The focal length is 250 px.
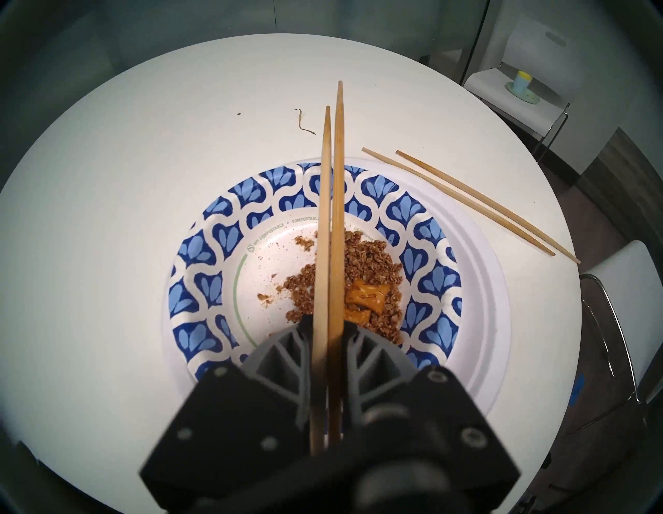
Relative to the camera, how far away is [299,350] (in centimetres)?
9.6

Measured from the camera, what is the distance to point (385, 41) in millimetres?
936

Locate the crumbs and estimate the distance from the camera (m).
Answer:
(373, 265), 0.193 m

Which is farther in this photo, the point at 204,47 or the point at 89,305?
the point at 204,47

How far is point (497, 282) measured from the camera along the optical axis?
0.183 metres

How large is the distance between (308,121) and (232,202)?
206 millimetres

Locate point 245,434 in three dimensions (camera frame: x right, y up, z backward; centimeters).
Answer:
(-2.0, -4.3, -5.5)

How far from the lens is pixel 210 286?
16.2 centimetres

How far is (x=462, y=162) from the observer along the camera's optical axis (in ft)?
0.960

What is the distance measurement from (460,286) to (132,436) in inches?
10.08

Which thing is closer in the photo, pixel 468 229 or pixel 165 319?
pixel 165 319

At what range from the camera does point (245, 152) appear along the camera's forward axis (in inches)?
11.43

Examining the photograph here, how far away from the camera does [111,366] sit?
17.1 cm

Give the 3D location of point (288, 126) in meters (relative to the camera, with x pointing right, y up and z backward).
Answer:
(-0.053, 0.167, -0.316)

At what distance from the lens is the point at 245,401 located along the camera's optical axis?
0.066m

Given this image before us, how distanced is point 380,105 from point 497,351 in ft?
1.118

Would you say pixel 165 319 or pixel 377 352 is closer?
pixel 377 352

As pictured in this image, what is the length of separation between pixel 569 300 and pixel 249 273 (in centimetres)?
29.8
